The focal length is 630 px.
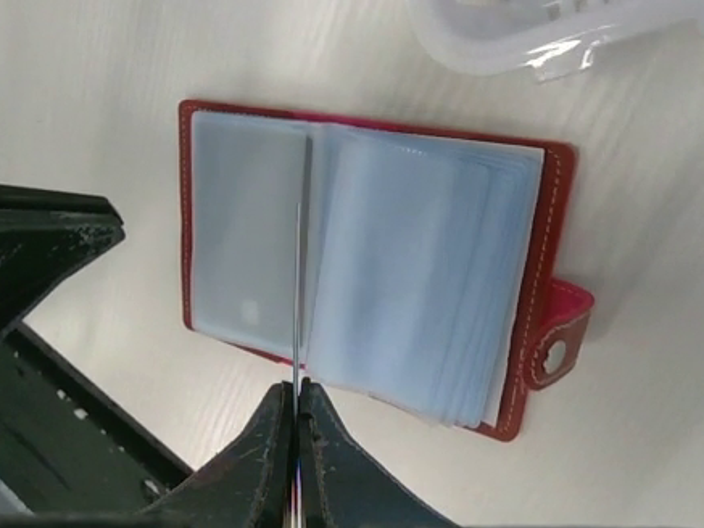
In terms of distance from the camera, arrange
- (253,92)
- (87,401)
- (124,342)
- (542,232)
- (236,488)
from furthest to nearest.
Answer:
1. (87,401)
2. (124,342)
3. (253,92)
4. (542,232)
5. (236,488)

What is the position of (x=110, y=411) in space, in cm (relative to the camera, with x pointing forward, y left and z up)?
(35.0, 13.9, -8.5)

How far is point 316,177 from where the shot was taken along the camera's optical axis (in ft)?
0.790

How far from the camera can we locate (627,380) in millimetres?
201

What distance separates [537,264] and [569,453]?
6.7cm

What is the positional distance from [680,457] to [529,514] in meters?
0.057

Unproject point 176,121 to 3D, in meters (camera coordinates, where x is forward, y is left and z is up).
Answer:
(0.270, 0.075, 0.061)

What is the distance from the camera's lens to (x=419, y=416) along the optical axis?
236mm

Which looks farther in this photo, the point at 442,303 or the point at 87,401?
the point at 87,401

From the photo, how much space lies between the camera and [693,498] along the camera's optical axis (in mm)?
198

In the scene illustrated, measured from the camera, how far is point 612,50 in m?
0.184

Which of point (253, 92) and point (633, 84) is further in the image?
point (253, 92)

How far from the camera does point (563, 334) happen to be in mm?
202

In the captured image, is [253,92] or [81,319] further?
[81,319]

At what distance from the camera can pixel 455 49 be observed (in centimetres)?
16.6

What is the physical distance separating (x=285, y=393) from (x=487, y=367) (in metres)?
0.110

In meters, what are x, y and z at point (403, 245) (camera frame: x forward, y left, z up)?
(0.229, -0.018, 0.006)

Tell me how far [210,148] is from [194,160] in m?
0.011

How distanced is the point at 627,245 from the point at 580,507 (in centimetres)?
9.3

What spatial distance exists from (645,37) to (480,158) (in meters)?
0.055

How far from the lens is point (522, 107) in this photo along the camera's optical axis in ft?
0.653

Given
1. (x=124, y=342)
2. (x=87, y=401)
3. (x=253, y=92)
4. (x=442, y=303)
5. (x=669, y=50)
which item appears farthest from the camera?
(x=87, y=401)

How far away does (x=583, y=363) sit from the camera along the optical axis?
20.6cm
